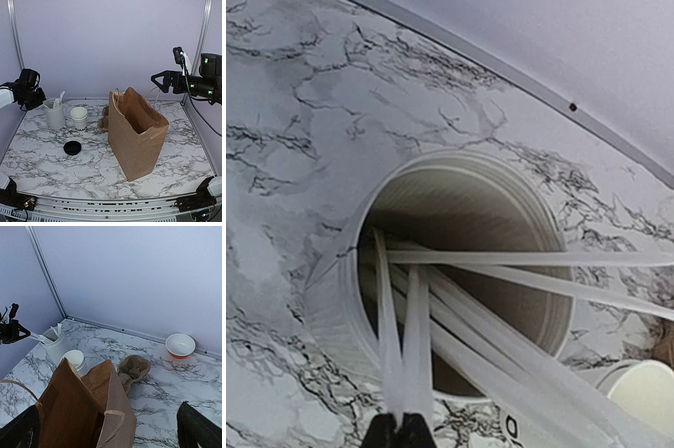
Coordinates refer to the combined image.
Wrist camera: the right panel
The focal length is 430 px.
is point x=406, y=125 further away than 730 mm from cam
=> no
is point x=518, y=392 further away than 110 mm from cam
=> yes
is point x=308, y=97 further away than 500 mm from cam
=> no
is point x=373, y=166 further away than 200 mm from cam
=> yes
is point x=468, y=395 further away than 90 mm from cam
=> yes
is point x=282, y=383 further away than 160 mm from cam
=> yes
